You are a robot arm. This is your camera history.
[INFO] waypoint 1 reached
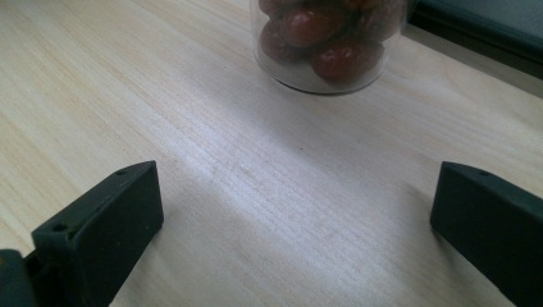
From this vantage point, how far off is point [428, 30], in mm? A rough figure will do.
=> 139 mm.
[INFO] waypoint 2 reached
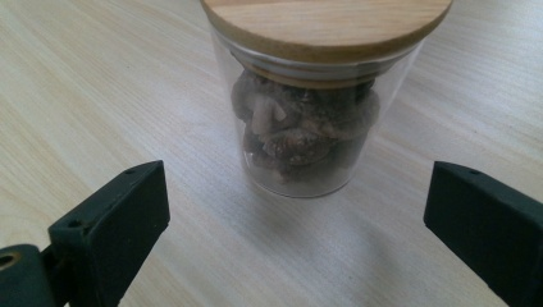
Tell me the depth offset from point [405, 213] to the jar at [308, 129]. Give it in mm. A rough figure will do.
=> -36 mm.
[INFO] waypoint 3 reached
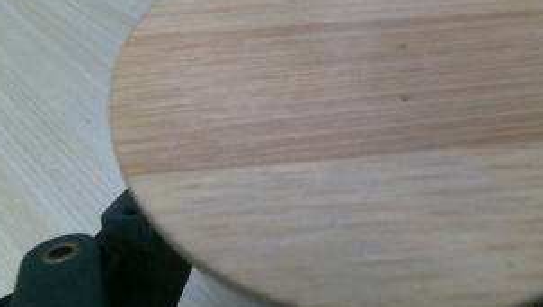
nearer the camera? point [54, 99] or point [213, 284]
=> Point [213, 284].
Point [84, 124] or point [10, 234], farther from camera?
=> Point [84, 124].
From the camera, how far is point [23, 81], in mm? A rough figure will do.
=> 182 mm.
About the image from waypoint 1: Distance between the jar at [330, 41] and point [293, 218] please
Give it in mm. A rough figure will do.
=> 64 mm.
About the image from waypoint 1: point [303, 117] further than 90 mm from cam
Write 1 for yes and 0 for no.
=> 1
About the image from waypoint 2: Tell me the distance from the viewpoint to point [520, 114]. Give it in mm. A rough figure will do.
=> 157 mm.
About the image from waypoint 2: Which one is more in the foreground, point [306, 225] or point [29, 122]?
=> Point [306, 225].
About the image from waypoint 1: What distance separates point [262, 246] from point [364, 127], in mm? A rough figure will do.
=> 62 mm.
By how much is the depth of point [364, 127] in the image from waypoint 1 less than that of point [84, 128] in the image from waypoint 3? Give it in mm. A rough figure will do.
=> 51 mm.
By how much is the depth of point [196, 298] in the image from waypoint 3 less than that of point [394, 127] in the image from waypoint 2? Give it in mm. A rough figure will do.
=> 28 mm.
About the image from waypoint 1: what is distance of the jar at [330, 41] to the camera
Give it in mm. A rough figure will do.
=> 99 mm.
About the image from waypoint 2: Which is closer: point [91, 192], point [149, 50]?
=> Point [91, 192].
